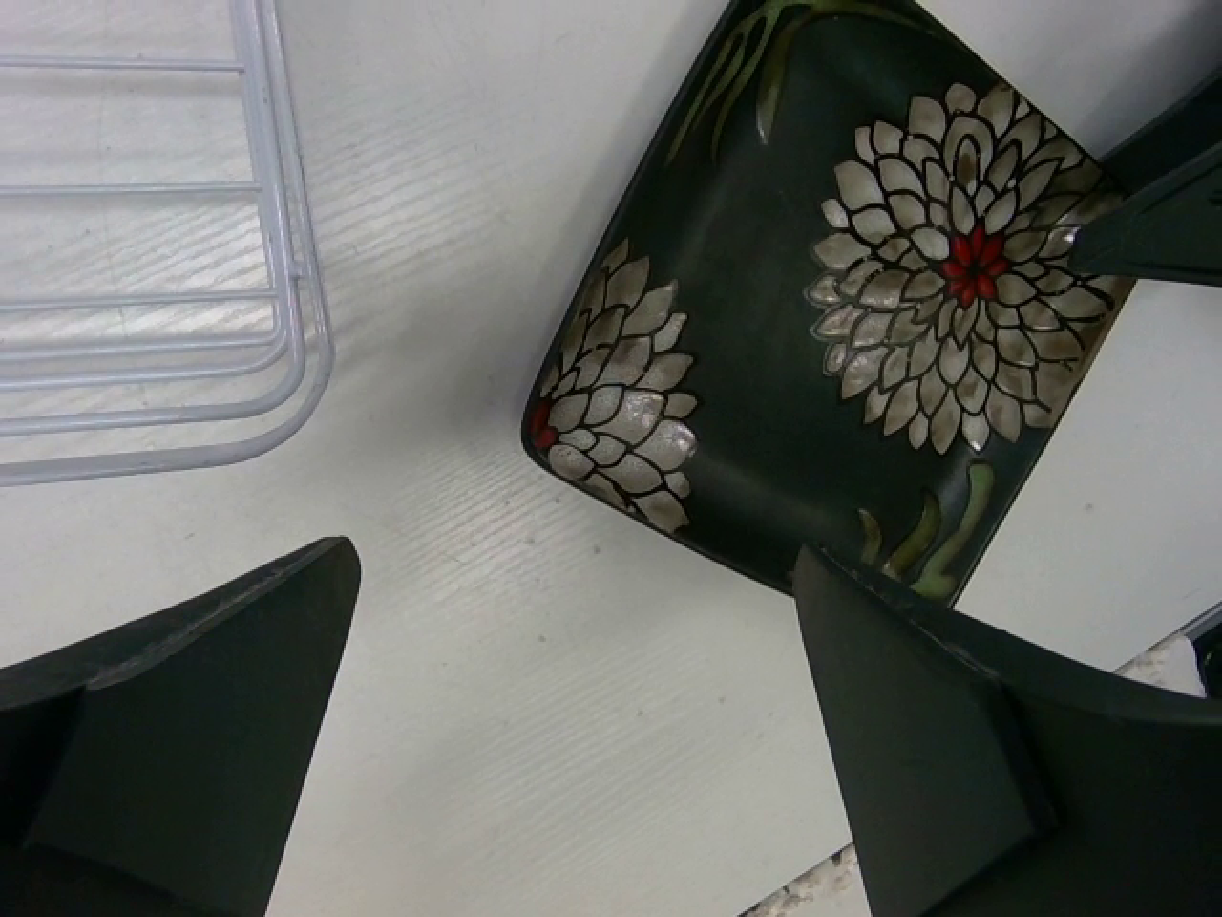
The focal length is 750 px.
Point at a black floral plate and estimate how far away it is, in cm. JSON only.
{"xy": [829, 335], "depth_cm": 27.5}
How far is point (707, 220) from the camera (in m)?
0.252
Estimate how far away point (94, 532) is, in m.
0.231
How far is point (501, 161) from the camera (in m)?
0.238
